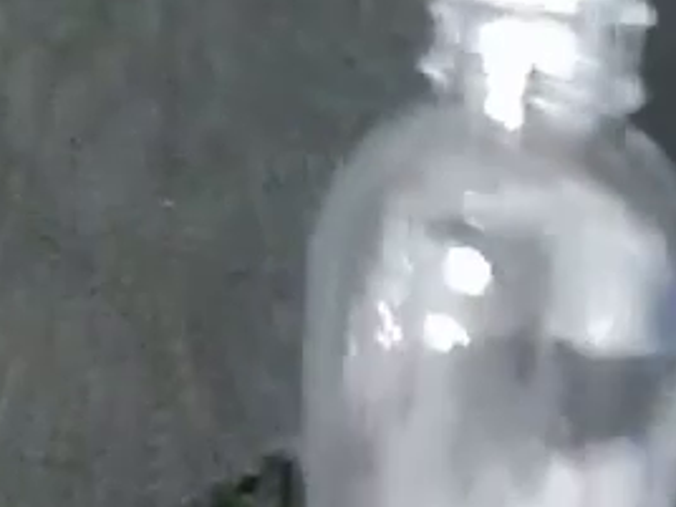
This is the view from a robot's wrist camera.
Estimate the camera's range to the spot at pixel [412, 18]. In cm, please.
~12.8 centimeters

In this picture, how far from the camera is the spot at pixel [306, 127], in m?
~0.134 meters

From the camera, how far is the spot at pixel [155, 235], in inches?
~5.5 inches

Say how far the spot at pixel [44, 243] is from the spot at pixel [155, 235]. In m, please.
~0.014 meters

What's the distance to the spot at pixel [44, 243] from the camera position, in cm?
~14.2 centimeters

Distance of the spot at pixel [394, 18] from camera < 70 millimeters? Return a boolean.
false

